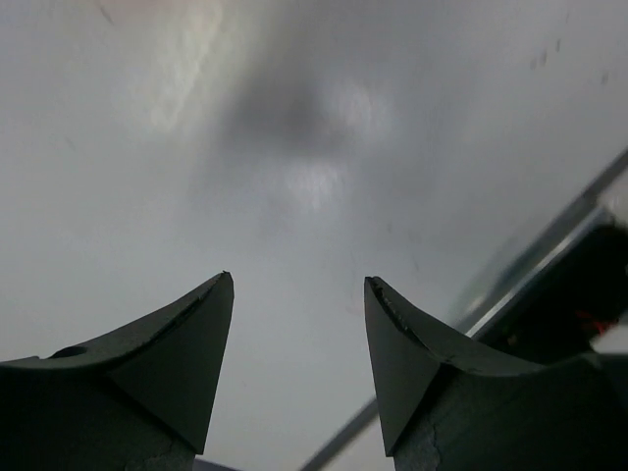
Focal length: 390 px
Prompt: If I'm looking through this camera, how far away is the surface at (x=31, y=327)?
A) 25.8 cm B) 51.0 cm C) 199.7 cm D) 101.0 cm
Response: A) 25.8 cm

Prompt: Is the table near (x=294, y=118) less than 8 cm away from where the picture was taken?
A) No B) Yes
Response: A) No

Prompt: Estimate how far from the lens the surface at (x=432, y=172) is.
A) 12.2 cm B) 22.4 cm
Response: B) 22.4 cm

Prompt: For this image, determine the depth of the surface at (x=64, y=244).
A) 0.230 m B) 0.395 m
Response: A) 0.230 m

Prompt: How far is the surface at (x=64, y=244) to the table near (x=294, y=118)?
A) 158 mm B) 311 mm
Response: A) 158 mm

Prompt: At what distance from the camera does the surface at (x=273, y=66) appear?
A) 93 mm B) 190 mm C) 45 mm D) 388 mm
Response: B) 190 mm

